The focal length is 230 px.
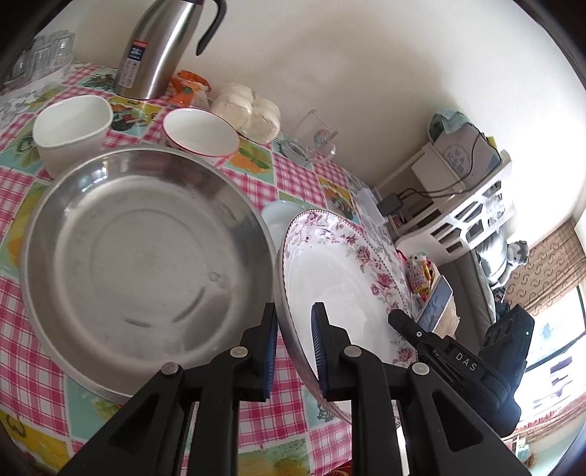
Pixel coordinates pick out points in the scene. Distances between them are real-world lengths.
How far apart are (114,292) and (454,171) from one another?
2.548ft

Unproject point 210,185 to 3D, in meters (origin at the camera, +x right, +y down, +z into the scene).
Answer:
(-0.087, -0.071, 0.222)

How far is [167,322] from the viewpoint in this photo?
15.4cm

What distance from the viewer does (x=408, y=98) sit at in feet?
1.606

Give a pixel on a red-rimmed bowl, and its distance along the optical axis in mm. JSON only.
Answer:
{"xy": [200, 131], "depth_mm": 283}

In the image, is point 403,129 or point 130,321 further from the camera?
point 403,129

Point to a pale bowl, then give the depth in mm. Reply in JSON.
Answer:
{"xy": [274, 218], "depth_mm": 283}

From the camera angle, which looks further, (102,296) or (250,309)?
(250,309)

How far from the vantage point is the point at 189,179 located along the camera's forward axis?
21.1 cm

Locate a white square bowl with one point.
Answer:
(70, 128)

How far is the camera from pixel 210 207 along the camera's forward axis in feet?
0.742

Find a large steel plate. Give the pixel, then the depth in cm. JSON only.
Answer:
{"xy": [138, 264], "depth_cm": 16.0}

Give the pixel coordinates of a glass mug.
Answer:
(314, 138)

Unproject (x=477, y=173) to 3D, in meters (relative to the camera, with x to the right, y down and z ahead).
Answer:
(0.522, -0.220, 0.443)

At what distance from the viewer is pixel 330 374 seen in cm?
7.1

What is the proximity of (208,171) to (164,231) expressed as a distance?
0.258 ft

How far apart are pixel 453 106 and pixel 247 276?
0.825 m

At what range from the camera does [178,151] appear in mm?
198

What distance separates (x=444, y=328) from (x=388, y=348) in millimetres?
462

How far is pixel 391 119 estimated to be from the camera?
0.557m

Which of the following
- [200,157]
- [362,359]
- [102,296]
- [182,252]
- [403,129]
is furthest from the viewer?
[403,129]

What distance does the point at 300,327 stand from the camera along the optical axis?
0.140 m

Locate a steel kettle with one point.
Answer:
[161,47]
